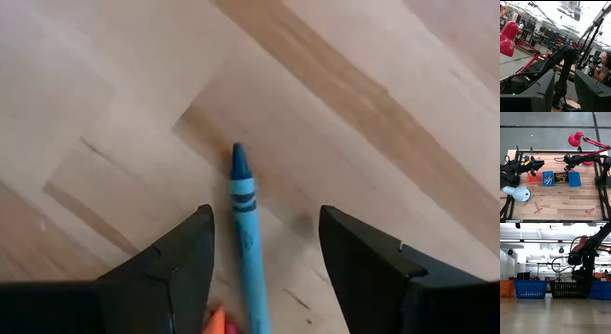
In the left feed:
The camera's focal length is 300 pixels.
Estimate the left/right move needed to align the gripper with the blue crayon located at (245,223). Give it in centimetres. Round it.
left by 1
